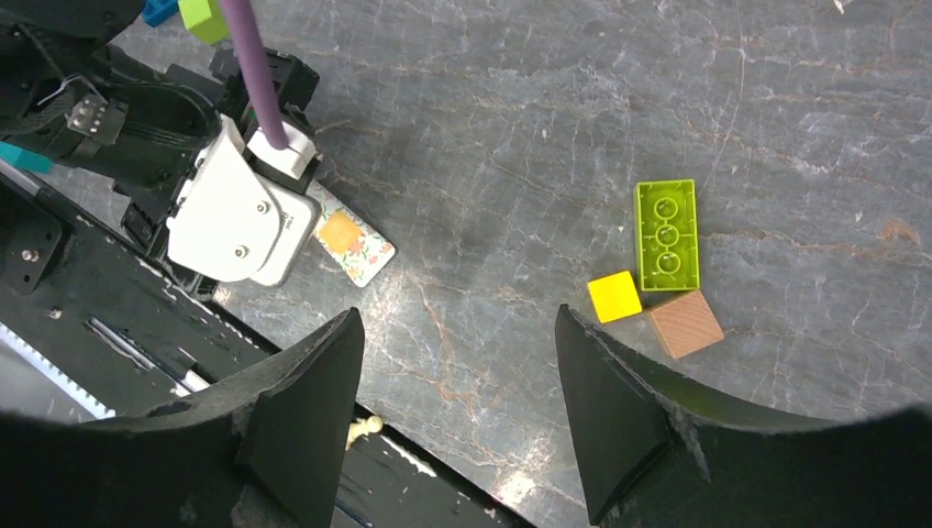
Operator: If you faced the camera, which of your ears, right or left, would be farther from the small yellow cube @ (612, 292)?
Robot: right
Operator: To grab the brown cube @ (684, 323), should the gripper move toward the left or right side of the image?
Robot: right
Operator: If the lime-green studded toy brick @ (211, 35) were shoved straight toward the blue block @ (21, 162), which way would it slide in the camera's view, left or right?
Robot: left
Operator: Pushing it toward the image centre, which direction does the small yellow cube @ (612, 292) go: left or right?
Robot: left
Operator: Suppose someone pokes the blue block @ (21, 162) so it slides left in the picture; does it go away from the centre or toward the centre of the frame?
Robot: away from the centre
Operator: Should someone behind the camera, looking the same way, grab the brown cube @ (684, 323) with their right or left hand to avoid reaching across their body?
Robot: right
